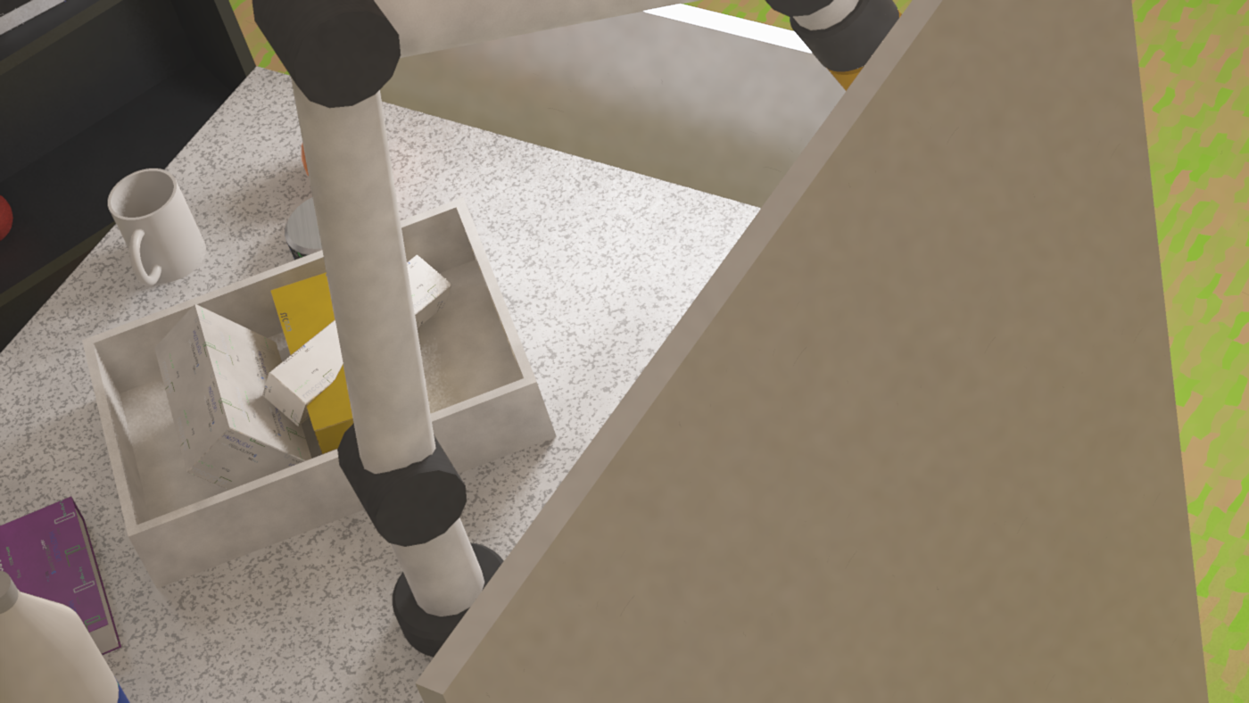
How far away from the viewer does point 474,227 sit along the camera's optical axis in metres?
2.612

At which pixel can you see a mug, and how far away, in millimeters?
[156,227], 2712 millimeters

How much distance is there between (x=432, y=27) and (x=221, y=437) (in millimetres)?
607

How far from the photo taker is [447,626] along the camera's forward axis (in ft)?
7.716

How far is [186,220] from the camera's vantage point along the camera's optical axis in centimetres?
274.0

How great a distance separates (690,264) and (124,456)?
0.550 m

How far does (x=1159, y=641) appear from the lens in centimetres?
269.8

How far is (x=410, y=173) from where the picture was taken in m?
2.795

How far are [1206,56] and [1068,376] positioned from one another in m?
1.525

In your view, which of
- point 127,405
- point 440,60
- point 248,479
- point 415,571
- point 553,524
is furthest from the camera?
point 440,60

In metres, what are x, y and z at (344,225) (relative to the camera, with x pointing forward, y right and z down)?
(2.051, -0.204, -0.092)

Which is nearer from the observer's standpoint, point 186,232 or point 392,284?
point 392,284

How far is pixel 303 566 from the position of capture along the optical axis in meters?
2.478

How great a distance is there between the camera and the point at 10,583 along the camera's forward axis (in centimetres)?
211.2

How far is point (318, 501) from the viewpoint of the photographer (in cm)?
248.4

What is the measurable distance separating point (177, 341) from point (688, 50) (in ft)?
1.815

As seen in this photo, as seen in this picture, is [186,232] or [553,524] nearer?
[553,524]

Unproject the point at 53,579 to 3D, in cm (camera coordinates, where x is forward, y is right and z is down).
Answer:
(248.5, -50.5, 20.2)
